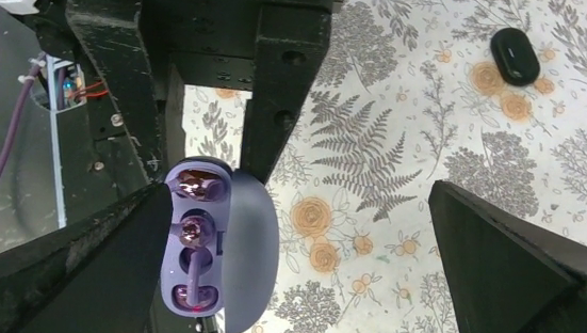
Determine whether the spot at pixel (x=172, y=301) is positioned at a distance of less than 43 cm from the camera. Return a boolean. Answer: true
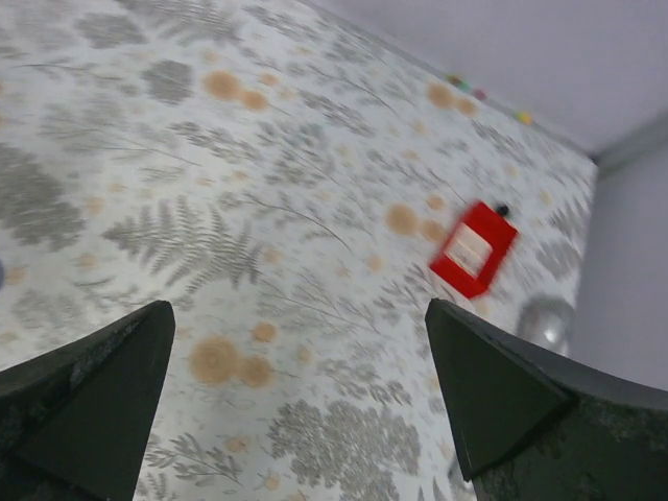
Determine whether the spot at pixel (x=419, y=217) is positioned at a distance of less than 40 cm from the camera. Return a boolean. Answer: false
